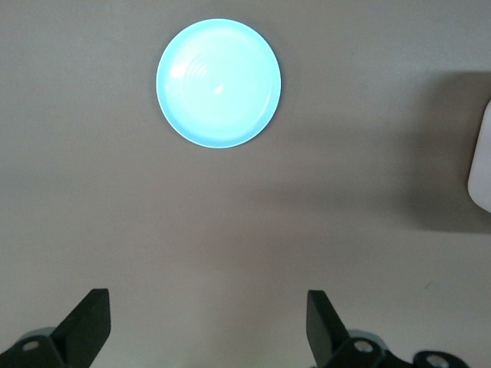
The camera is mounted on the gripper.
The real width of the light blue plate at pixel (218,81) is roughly 19 cm.
